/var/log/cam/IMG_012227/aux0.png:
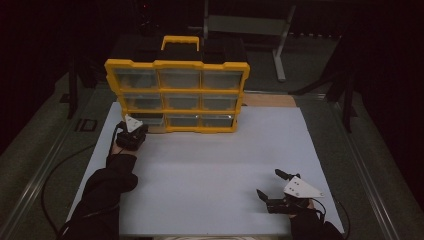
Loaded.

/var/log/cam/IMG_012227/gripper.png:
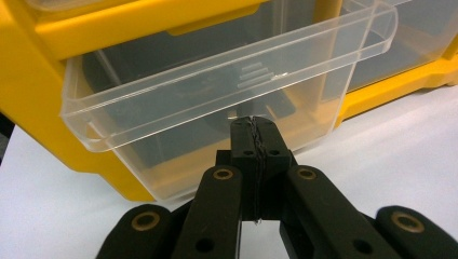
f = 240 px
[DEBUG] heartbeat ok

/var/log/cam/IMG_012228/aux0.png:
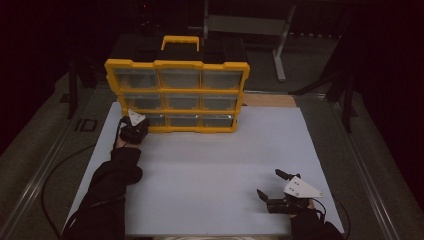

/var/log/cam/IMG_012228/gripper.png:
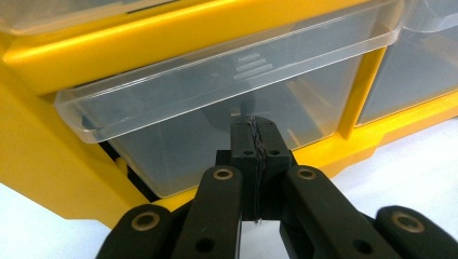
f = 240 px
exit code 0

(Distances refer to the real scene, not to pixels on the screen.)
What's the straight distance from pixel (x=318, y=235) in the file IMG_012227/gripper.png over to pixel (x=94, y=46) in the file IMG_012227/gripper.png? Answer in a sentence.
Going straight from pixel (x=318, y=235) in the file IMG_012227/gripper.png to pixel (x=94, y=46) in the file IMG_012227/gripper.png covers 9.0 centimeters.
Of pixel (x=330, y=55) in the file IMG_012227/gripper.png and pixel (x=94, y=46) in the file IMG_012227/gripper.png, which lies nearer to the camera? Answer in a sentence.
The nearer to the camera, of pixel (x=330, y=55) in the file IMG_012227/gripper.png and pixel (x=94, y=46) in the file IMG_012227/gripper.png, is pixel (x=94, y=46) in the file IMG_012227/gripper.png.
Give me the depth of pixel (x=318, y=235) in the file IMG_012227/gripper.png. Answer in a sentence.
Pixel (x=318, y=235) in the file IMG_012227/gripper.png appears at a camera distance of 5.4 centimeters.
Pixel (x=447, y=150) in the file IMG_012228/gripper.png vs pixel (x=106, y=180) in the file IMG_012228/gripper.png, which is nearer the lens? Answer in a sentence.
Comparing pixel (x=447, y=150) in the file IMG_012228/gripper.png and pixel (x=106, y=180) in the file IMG_012228/gripper.png, the smaller distance from the camera belongs to pixel (x=106, y=180) in the file IMG_012228/gripper.png.
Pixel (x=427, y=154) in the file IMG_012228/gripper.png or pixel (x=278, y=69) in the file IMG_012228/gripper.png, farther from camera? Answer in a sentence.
Seen from the camera, of pixel (x=427, y=154) in the file IMG_012228/gripper.png and pixel (x=278, y=69) in the file IMG_012228/gripper.png the further one is pixel (x=427, y=154) in the file IMG_012228/gripper.png.
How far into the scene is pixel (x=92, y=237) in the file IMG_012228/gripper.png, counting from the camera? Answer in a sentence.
Pixel (x=92, y=237) in the file IMG_012228/gripper.png lies at roughly 14.5 centimeters from the camera.
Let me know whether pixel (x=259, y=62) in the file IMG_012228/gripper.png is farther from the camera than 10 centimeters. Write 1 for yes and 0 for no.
0
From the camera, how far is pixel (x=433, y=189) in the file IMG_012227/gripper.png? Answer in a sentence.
The distance between the camera and pixel (x=433, y=189) in the file IMG_012227/gripper.png comes out to 14.4 centimeters.
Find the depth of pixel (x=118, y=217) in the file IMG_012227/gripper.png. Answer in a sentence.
Pixel (x=118, y=217) in the file IMG_012227/gripper.png is at a depth of 15.5 centimeters.
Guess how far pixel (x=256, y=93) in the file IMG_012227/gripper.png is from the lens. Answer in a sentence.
The range from the camera to pixel (x=256, y=93) in the file IMG_012227/gripper.png is 10.3 centimeters.
